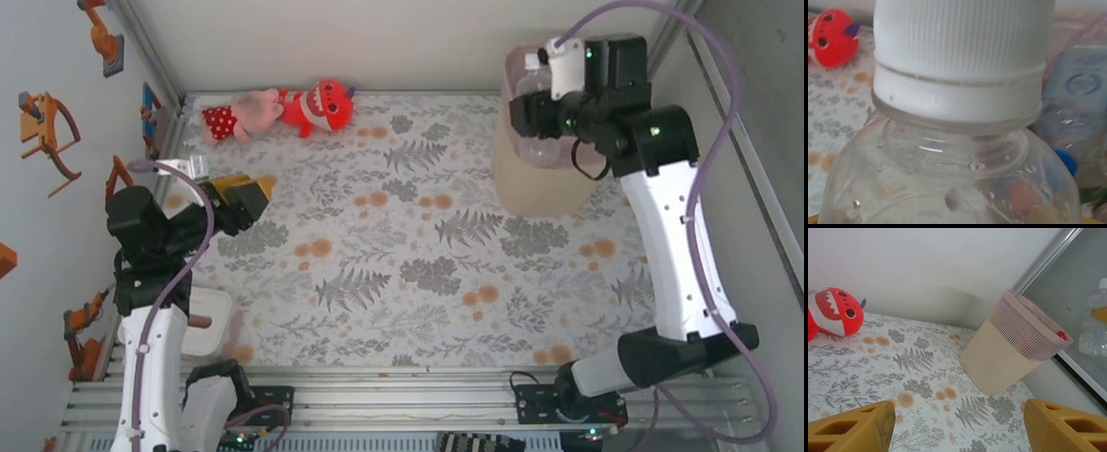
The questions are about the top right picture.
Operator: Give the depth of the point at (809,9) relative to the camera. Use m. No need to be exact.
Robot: 0.75 m
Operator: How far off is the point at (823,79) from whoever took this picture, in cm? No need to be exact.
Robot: 60 cm
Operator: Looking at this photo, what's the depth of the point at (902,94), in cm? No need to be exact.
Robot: 6 cm
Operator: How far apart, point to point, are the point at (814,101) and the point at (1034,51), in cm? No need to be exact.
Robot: 60 cm
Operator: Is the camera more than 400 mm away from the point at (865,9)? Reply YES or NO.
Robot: YES
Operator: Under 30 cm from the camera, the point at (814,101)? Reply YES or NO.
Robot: NO
